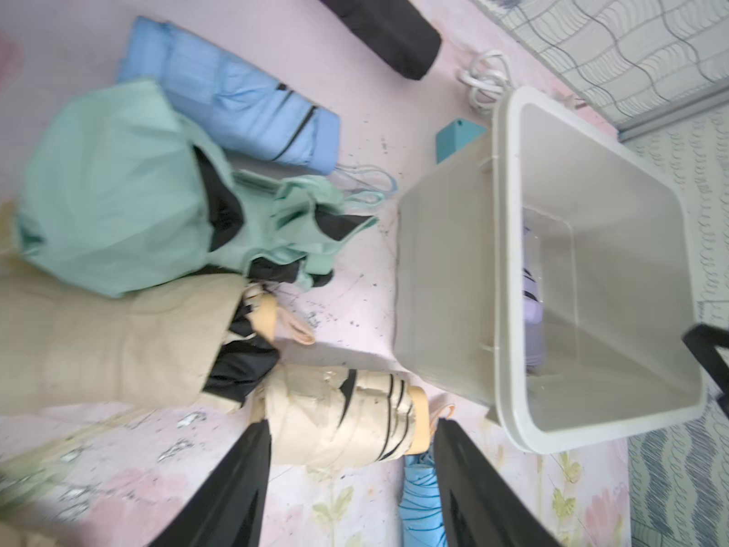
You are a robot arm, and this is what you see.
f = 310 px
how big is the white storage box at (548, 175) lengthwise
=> Approx. 30 cm
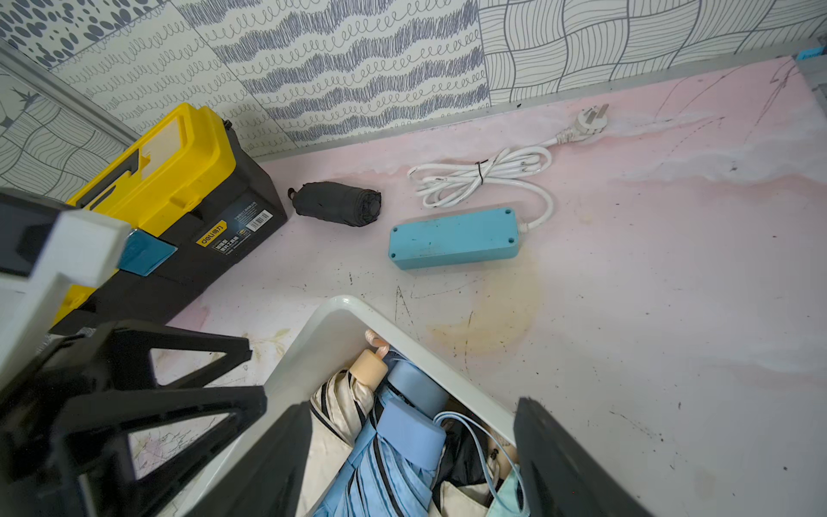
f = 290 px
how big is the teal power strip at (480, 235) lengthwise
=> Approx. 16 cm
